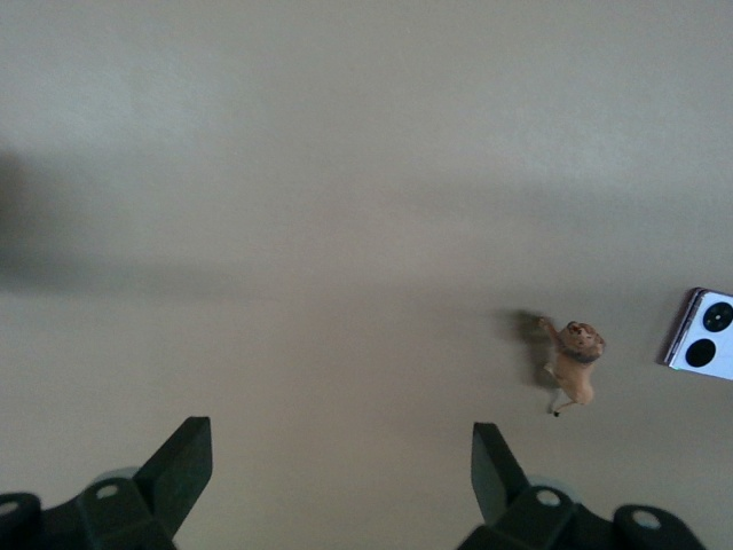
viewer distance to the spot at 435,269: 0.418 meters
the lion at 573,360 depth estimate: 0.389 meters
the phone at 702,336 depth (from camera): 0.447 meters
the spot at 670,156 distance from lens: 0.402 meters
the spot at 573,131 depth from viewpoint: 0.391 meters
